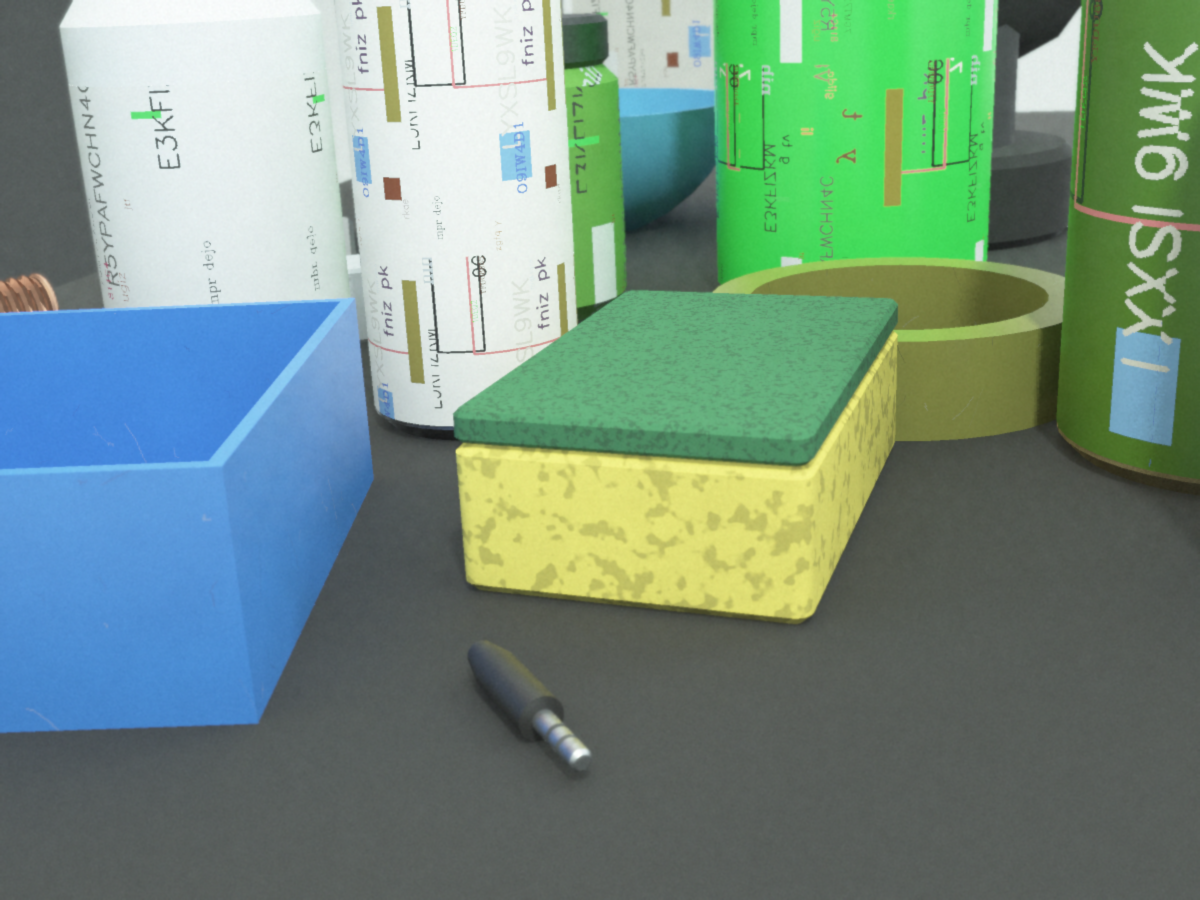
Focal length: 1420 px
> How much distance lies between the sponge at 682,453 and the plug at 525,702, point to point? No need to be exact.
5 cm
> Which of the sponge at 682,453 or the spot at pixel 926,233 is the shorter distance from the camera?
the sponge at 682,453
> Estimate the true distance between the spot at pixel 595,52 and the spot at pixel 856,450. No need to be exact.
21 cm
> Is the spot at pixel 856,450 set back farther from the camera than the spot at pixel 1135,893?
yep
> Estimate the distance between the camera and the plug at 525,702. No need to be exact.
21 cm
> Let me know the depth of the spot at pixel 12,731. No need to be exact.
22 cm
> Is the spot at pixel 595,52 at a shallower depth than the spot at pixel 217,295?
nope
